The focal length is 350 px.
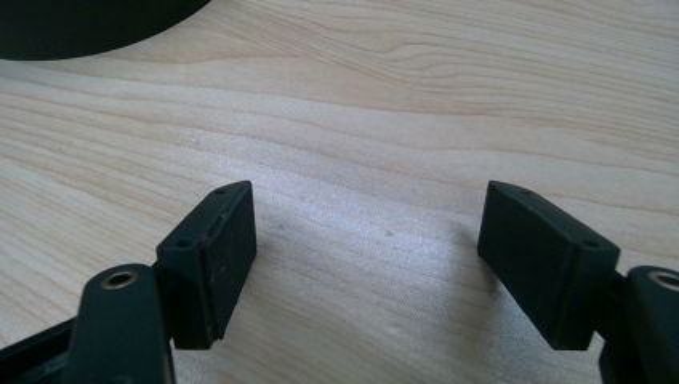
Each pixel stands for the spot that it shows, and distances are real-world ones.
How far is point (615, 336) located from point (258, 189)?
0.096m

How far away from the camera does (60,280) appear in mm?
101

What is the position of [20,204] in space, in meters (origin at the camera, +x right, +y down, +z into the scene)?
(-0.104, 0.004, 0.112)

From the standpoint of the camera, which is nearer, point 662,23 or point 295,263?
point 295,263

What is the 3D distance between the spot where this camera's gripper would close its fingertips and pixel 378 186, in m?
0.010

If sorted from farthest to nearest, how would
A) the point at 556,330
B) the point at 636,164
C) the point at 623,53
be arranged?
the point at 623,53 → the point at 636,164 → the point at 556,330

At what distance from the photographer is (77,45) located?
0.139 metres

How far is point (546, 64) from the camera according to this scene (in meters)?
0.142

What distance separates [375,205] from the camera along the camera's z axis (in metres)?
0.112

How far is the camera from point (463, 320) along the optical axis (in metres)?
0.096

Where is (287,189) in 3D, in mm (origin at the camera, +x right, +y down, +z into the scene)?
(-17, -1, 115)

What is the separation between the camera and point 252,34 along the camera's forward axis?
15.0 cm

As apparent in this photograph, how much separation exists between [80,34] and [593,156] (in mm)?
197

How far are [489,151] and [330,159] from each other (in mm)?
56

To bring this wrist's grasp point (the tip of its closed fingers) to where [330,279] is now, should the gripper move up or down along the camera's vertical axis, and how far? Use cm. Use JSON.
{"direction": "down", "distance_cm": 1.9}

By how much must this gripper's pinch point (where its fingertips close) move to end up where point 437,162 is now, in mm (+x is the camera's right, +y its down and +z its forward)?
(25, -17, 8)

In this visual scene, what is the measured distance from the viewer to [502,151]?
12.2 cm

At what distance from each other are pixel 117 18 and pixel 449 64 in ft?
0.438

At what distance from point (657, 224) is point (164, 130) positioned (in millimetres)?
168

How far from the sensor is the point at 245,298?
3.89 inches

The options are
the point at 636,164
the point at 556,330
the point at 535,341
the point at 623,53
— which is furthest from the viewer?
the point at 623,53

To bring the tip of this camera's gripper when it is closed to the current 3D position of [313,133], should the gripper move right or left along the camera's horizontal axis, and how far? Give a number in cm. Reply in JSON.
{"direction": "left", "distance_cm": 1.8}

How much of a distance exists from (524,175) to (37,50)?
0.630ft

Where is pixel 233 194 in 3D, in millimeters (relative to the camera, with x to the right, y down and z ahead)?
(-25, 1, 82)

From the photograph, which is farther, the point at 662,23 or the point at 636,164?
the point at 662,23

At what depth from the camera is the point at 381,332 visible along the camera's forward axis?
95mm

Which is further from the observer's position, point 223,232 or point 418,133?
point 418,133
